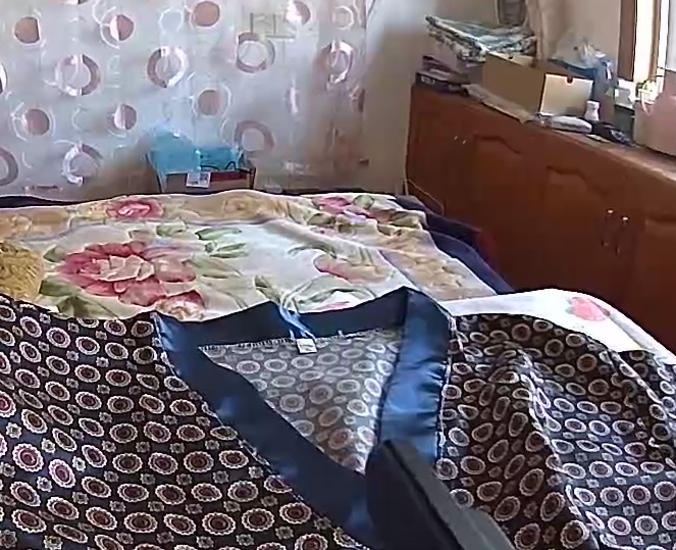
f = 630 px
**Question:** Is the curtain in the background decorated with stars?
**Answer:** No, with circles and rings.

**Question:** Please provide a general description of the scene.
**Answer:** A patterned garment with a dark blue collar is spread out in the foreground, with a dark gripper part reaching in from the bottom edge. Behind it lies a bed covered with a floral blanket, and a curtain with circular motifs hangs in the background. A brown wooden cabinet with various items on top stands along the right side.

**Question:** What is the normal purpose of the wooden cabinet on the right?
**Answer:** It is normally used for storing household items.

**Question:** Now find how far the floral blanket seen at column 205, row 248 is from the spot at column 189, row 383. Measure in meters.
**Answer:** Just about 0.94 m.

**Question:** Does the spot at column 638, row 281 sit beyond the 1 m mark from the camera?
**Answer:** yes

